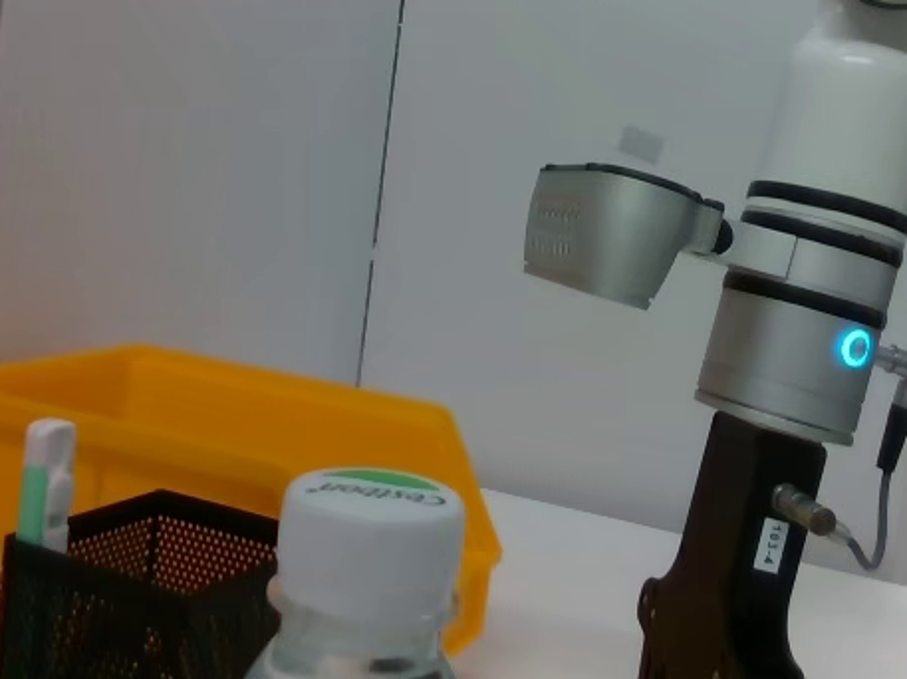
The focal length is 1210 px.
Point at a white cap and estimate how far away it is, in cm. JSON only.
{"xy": [368, 523], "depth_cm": 19.8}
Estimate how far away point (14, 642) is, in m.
0.362
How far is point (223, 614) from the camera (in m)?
0.349
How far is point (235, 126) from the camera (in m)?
0.738
